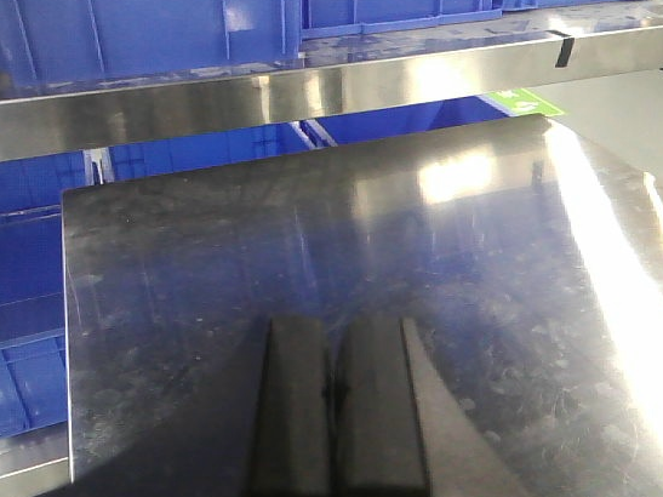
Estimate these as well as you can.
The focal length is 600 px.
Input: The blue crates @ (124, 12) — depth?
Output: 562 mm
Input: Estimate the camera's range to the shelf @ (245, 97).
Output: 601 mm
Input: Quick one: depth of pixel (19, 110)?
Output: 531 mm
Input: At what distance from the camera does pixel (335, 223) appear?
Output: 546 mm
Input: If I drew a straight line from pixel (335, 223) to the shelf @ (245, 97), how long would it be?
Output: 168 mm
Input: Find the distance between pixel (661, 302) and the camera.
Output: 459 mm
